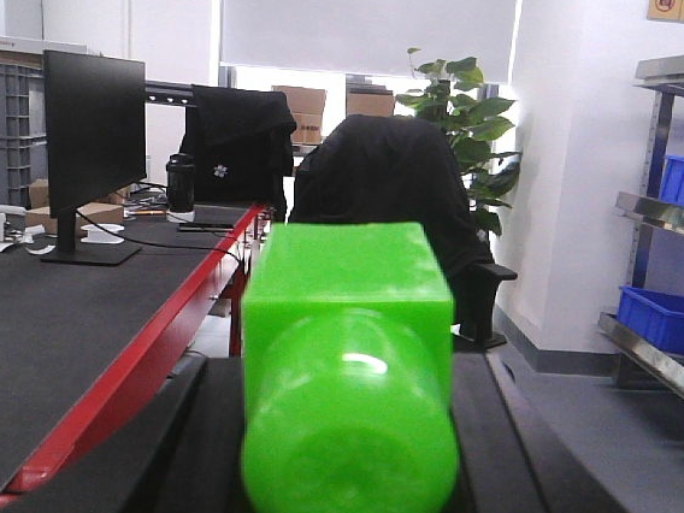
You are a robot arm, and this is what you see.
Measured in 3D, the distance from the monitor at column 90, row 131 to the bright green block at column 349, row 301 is 1.31 m.
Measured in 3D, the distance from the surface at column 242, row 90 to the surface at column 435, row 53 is 1.54 m.
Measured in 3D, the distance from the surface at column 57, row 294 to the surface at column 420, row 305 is 1.19 m.
